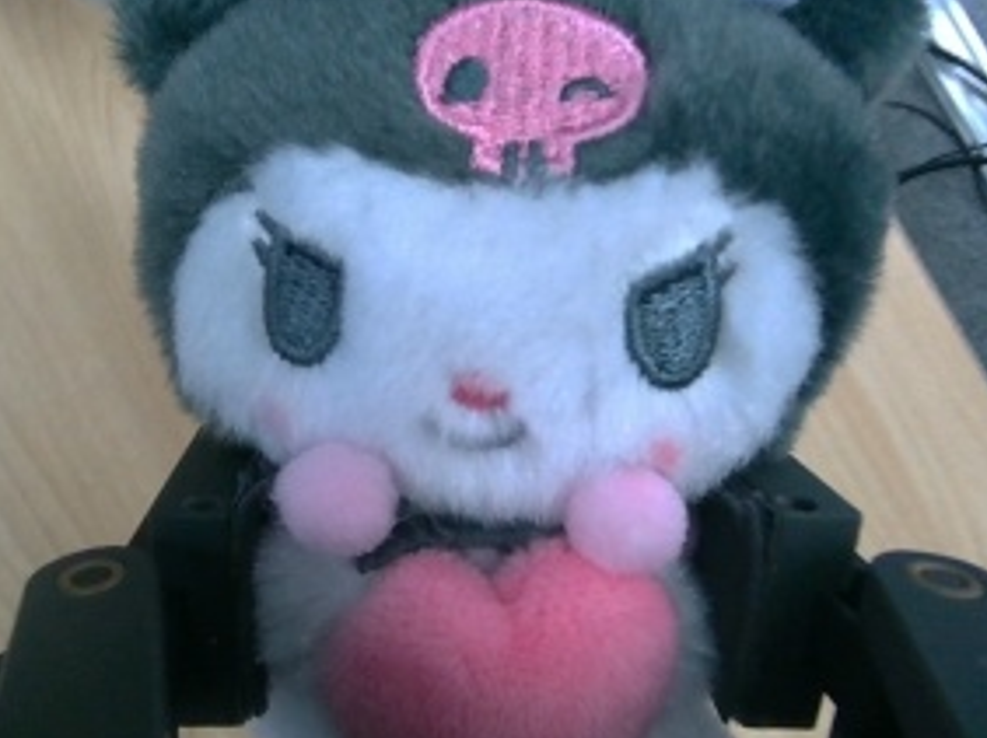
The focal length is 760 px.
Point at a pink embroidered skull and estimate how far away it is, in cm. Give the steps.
Pixel: (526, 71)
Edges: (418, 85), (645, 85)
Apparent size = 645 - 418 = 227 px
True size ≈ 1.9 cm
Depth = focal length · true size / apparent size = 760 · 1.9 / 227 = 6.4 cm
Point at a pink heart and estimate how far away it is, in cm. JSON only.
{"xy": [502, 673], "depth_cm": 6.6}
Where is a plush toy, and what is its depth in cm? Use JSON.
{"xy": [481, 344], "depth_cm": 6.8}
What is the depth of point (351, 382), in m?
0.07
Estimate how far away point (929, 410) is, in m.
0.33
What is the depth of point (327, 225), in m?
0.07
